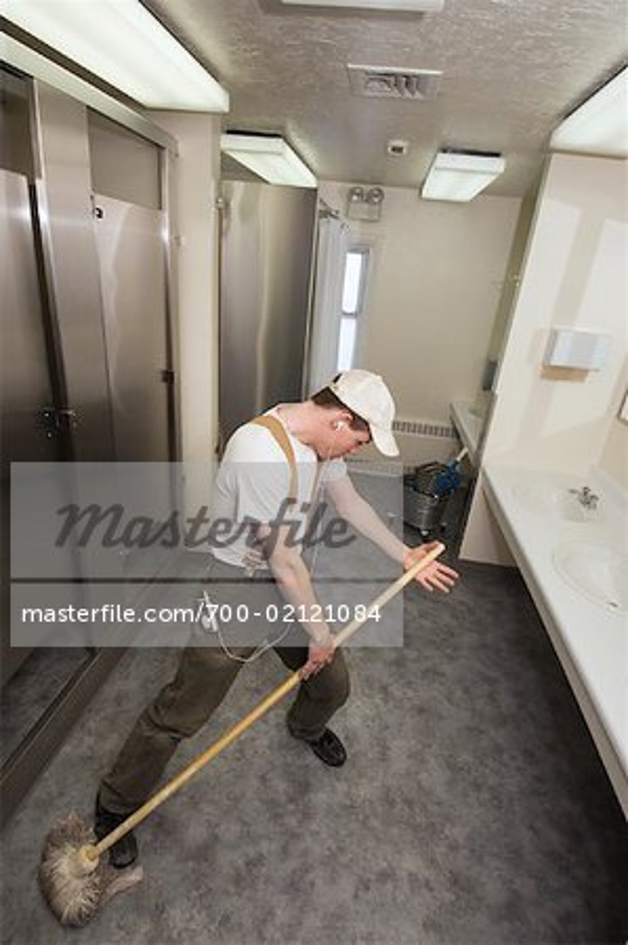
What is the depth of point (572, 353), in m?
2.330
